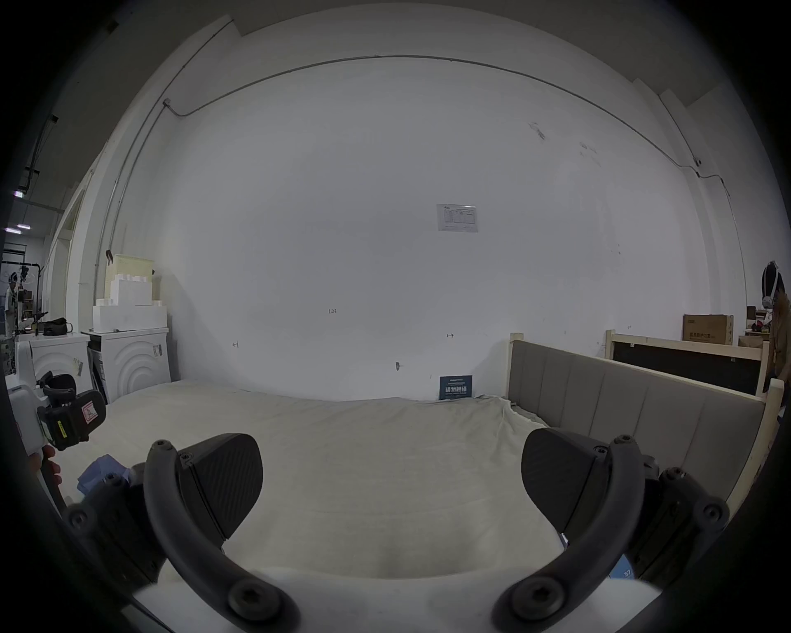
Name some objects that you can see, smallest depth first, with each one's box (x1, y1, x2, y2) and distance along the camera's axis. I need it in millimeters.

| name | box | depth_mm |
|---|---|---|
| white paper sign | [437, 204, 478, 232] | 1181 |
| dark blue box | [439, 375, 473, 400] | 1191 |

